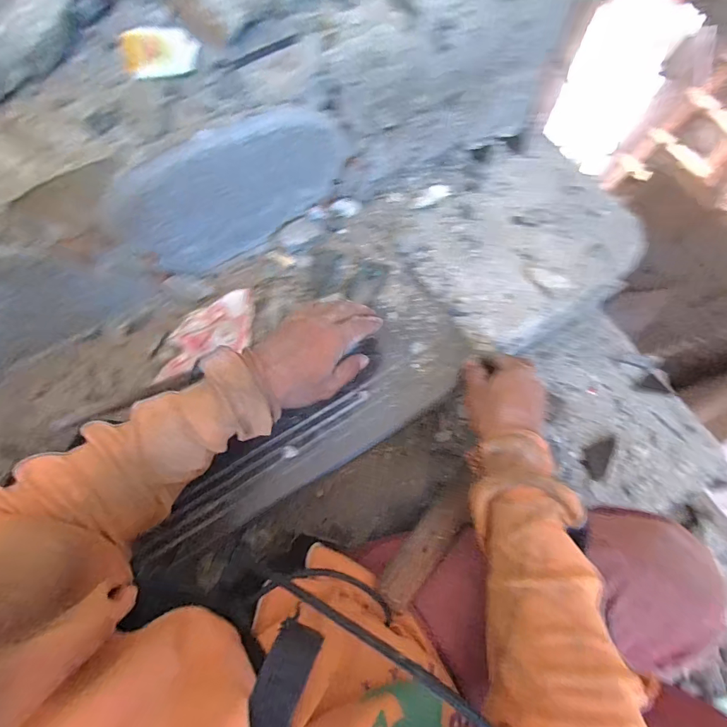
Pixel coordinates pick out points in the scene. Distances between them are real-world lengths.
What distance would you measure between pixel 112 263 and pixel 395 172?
36.2 centimetres

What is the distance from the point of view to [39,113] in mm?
357

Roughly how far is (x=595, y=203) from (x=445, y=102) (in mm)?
235

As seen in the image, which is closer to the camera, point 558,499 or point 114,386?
point 558,499

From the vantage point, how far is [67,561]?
0.246 m

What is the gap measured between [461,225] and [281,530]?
0.490 meters

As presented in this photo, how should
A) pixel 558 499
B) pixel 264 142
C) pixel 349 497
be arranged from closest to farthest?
pixel 558 499, pixel 264 142, pixel 349 497

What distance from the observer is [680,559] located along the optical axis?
0.339m

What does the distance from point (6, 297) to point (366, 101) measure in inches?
16.36

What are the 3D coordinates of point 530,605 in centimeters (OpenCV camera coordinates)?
(11.8, 17.1, 27.8)

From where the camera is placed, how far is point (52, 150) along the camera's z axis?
34.7cm

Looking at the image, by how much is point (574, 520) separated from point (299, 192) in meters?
0.443

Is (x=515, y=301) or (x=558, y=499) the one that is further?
(x=515, y=301)

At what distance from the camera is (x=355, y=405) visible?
44.4 centimetres

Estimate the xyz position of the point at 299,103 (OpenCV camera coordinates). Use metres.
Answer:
(-0.063, -0.255, 0.385)

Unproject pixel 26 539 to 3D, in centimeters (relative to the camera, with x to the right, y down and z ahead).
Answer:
(-20.6, 10.7, 24.6)

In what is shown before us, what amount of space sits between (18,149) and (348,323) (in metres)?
0.321

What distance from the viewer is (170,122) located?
35.1 cm

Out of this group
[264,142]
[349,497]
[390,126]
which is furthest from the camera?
[349,497]

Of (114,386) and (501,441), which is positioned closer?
(501,441)

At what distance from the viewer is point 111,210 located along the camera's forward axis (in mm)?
372

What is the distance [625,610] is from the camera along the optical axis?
0.341 m

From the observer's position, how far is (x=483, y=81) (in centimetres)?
47.0
